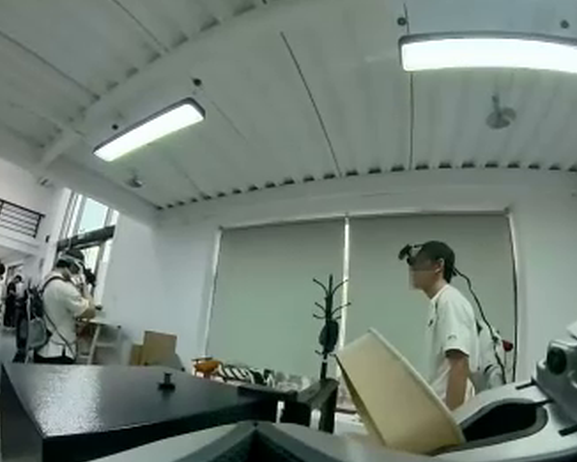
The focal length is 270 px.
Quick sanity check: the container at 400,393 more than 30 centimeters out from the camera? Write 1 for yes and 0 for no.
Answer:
0
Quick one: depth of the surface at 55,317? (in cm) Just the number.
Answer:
127.0
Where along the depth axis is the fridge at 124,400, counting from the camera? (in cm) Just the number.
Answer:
23.5
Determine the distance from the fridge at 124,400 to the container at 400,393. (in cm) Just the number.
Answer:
29.8
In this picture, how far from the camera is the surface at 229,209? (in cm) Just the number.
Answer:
332.4
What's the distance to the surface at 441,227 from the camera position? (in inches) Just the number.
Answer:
105.7
